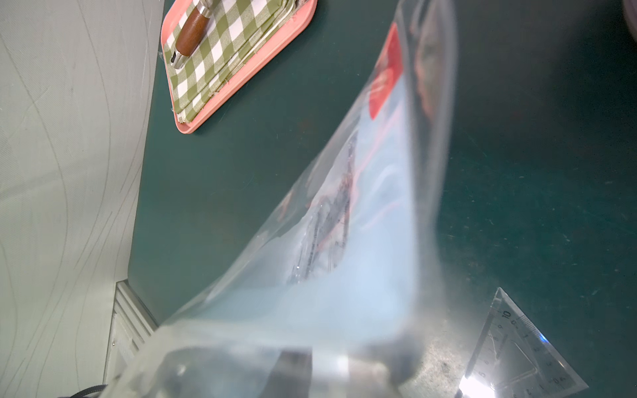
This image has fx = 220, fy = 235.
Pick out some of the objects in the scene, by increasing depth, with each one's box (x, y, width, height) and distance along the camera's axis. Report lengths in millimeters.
pink tray: [160, 0, 158, 134]; 266 mm
green checkered cloth: [164, 0, 130, 122]; 317 mm
brown wooden handle utensil: [171, 0, 41, 69]; 339 mm

